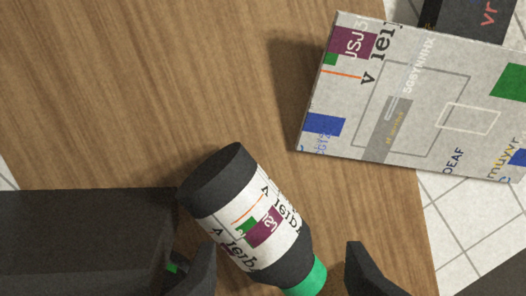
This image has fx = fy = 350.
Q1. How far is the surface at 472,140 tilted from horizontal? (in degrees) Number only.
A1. 18

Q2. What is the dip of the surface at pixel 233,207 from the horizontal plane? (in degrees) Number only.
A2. 6

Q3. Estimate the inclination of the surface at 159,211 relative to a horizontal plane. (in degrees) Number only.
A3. 90

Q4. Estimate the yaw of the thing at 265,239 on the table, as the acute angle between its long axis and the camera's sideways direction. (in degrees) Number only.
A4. 53

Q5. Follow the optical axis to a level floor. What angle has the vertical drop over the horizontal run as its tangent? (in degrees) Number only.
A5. 73

